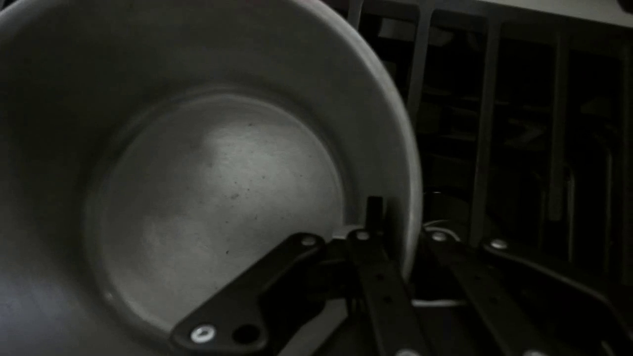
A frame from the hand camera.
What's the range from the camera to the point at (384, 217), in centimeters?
16.0 centimetres
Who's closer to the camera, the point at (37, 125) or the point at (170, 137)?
The point at (37, 125)
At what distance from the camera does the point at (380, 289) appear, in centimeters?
9.2 centimetres
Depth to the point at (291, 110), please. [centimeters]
21.4 centimetres
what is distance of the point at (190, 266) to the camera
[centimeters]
20.8 centimetres
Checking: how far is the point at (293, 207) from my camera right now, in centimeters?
21.2 centimetres
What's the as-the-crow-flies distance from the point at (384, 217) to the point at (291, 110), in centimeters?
9.1 centimetres
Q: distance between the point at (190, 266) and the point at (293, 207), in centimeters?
6.8 centimetres
